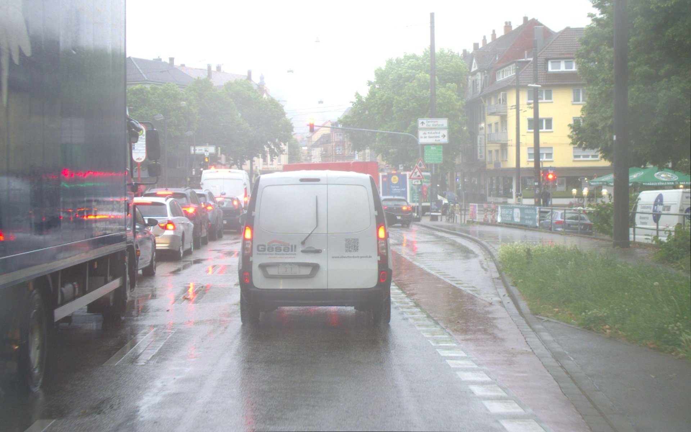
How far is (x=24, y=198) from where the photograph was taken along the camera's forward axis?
674 cm

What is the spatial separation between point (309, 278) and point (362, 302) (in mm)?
630

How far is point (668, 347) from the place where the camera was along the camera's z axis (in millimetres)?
11735

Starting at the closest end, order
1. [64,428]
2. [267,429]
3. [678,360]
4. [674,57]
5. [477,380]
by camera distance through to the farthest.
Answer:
[64,428] < [477,380] < [678,360] < [267,429] < [674,57]

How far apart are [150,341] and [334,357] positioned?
6.85 meters

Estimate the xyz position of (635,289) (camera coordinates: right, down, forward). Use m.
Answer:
(3.38, 0.89, 14.27)

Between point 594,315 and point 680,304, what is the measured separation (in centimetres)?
187

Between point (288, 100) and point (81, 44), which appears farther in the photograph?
point (288, 100)

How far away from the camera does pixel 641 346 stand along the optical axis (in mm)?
11998

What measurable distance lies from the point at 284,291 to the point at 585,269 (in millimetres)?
5196

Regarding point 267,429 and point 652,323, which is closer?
point 652,323

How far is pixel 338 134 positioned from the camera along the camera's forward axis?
13.4m

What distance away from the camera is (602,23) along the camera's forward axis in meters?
50.8

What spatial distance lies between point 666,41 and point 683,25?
925 millimetres

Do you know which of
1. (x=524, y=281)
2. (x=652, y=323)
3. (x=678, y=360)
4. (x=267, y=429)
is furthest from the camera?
(x=524, y=281)

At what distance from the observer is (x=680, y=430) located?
8027mm

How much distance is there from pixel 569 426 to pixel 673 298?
566 cm

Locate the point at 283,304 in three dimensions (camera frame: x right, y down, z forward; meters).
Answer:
(-0.65, 1.00, 13.40)

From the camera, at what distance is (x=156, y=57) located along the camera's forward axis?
6.77 meters

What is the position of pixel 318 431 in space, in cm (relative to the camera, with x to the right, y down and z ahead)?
(-27, 237, 1338)

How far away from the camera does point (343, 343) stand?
13400mm

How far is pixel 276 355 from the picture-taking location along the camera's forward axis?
1353 cm

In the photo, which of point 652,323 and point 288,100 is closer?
point 652,323
